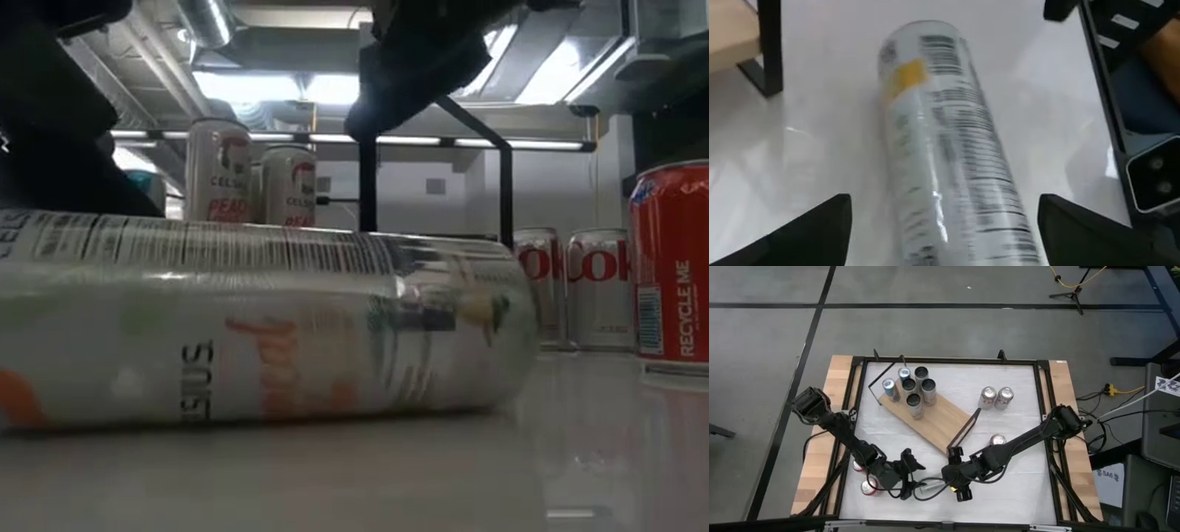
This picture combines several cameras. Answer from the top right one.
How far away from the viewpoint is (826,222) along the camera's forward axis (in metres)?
0.081

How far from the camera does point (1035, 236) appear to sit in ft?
0.685

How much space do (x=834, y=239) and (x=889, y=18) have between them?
0.746 ft

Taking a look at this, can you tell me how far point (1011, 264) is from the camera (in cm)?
12.6

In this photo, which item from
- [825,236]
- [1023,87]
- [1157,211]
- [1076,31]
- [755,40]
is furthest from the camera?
[1076,31]

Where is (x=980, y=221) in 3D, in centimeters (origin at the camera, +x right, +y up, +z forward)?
(1.3, -3.4, 13.3)

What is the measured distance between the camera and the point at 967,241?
0.129 m

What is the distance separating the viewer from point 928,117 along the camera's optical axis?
150 mm

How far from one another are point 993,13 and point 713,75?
251 mm

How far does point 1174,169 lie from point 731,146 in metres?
0.262

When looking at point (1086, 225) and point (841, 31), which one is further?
point (841, 31)

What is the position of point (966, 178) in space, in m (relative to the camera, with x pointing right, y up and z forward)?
(0.009, -0.019, 0.142)

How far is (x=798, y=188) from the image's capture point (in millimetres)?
170

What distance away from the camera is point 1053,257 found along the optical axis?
98mm

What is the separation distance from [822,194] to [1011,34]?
238 mm

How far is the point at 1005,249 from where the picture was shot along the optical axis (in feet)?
0.423

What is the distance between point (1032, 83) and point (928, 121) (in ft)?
0.566

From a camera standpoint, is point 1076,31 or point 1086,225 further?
point 1076,31

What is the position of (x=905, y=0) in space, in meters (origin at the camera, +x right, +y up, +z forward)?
(-0.034, 0.114, 0.302)

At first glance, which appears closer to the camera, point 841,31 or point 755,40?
point 755,40

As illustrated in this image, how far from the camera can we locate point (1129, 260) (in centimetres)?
6.9

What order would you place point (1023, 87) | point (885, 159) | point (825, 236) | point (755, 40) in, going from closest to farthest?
1. point (825, 236)
2. point (755, 40)
3. point (885, 159)
4. point (1023, 87)

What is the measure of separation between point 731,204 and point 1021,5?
1.075 feet
